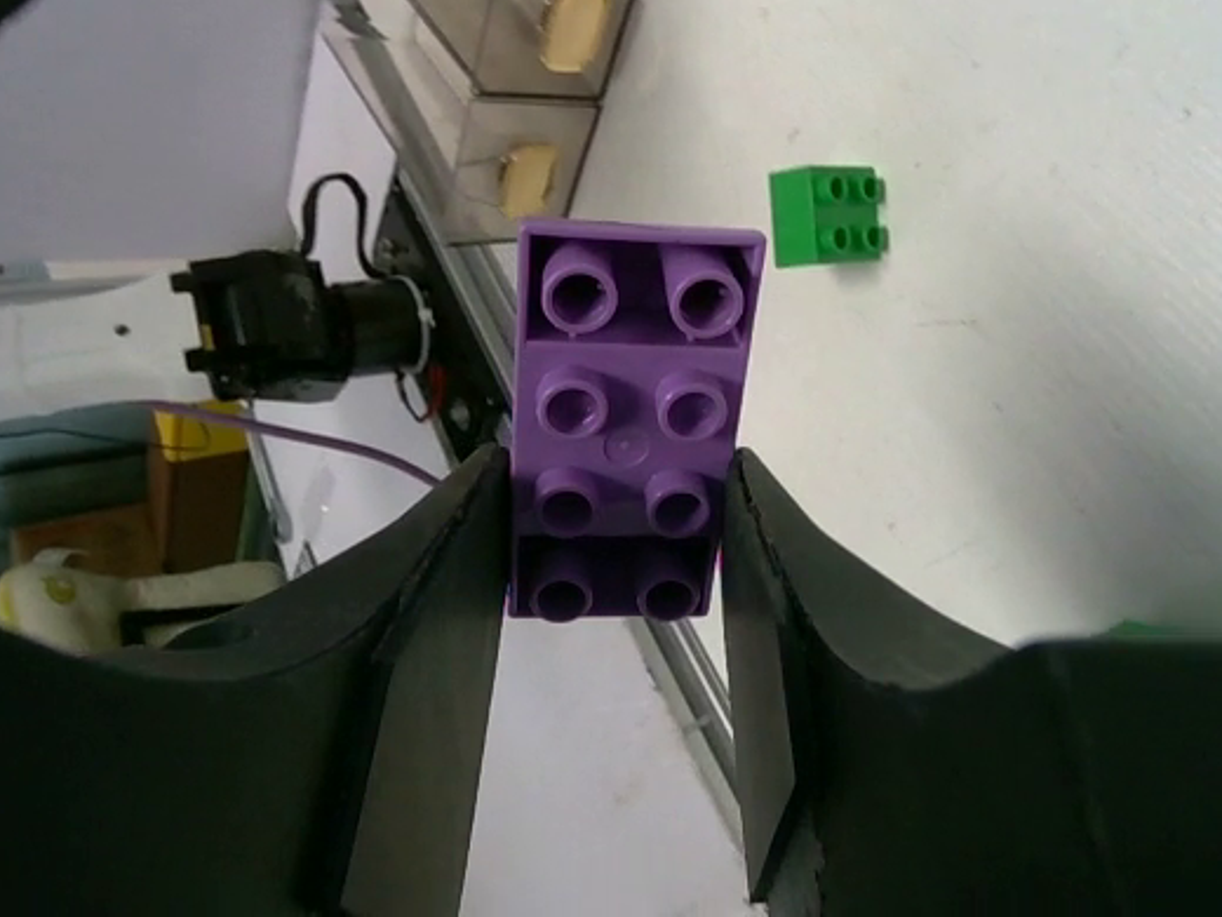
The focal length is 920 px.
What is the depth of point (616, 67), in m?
0.424
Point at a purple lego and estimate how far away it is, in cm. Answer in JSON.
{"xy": [635, 316], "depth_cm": 12.7}
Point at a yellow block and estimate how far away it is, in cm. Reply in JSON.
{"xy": [184, 440], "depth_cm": 272.1}
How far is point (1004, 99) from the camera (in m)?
0.269
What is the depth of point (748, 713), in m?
0.106
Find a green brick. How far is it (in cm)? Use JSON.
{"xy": [823, 205], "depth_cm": 29.7}
